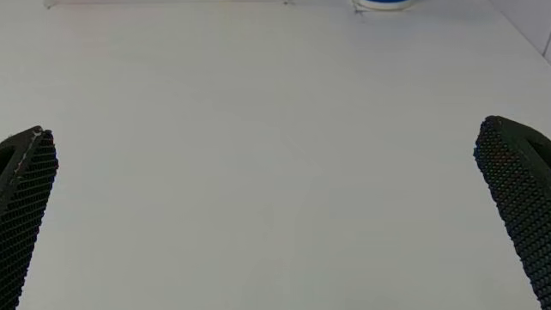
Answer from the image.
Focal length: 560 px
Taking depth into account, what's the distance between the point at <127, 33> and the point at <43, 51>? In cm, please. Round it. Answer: 7
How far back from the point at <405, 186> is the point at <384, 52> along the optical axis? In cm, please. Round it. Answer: 13
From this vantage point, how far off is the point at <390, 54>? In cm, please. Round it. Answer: 47
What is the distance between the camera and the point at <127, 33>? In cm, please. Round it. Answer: 49
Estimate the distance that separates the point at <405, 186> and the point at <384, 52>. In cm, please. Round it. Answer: 17
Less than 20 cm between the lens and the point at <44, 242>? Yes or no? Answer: no
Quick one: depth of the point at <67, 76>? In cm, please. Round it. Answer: 42
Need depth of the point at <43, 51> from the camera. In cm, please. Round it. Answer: 46
